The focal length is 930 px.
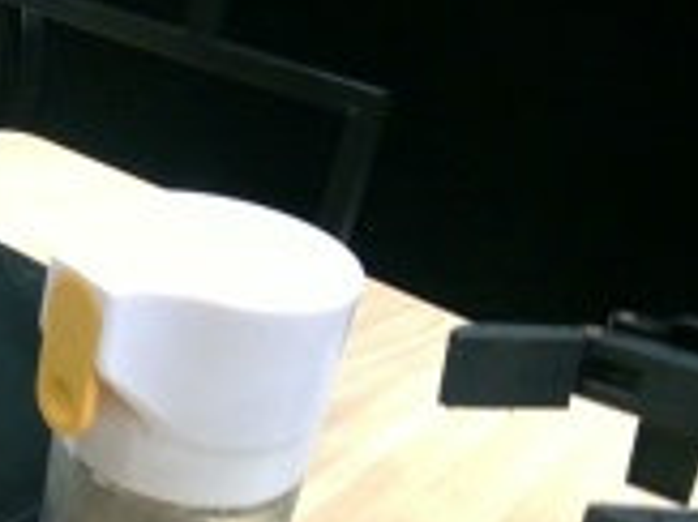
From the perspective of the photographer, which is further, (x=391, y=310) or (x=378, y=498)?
(x=391, y=310)

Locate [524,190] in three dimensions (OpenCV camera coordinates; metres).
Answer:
(0.191, -0.076, 1.114)

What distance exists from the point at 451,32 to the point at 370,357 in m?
0.742

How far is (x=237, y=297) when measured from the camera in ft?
0.561

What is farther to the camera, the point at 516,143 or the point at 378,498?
the point at 516,143

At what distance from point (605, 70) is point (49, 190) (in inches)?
26.48

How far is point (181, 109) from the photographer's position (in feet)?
4.210

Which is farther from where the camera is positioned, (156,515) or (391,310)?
(391,310)

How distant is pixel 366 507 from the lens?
1.156 feet

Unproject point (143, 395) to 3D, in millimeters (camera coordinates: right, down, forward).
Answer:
(-40, 26, 174)

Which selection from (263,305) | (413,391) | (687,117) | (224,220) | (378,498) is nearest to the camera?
(263,305)

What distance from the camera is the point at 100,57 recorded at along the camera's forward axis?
1.343 m

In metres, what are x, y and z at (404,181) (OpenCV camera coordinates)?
(0.062, -0.094, 1.187)

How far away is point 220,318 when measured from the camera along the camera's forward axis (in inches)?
6.66

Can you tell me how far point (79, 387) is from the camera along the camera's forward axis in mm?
171

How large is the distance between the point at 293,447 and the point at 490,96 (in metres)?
0.971

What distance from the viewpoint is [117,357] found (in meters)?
0.169

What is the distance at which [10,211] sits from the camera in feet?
1.763

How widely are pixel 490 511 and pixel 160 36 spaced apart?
0.230 meters

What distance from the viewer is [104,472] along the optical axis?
18.6 cm

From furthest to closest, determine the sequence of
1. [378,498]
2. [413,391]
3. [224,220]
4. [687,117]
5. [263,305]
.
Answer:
[687,117]
[413,391]
[378,498]
[224,220]
[263,305]

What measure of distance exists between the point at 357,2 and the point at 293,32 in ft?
0.315

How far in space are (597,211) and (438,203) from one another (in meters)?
0.184
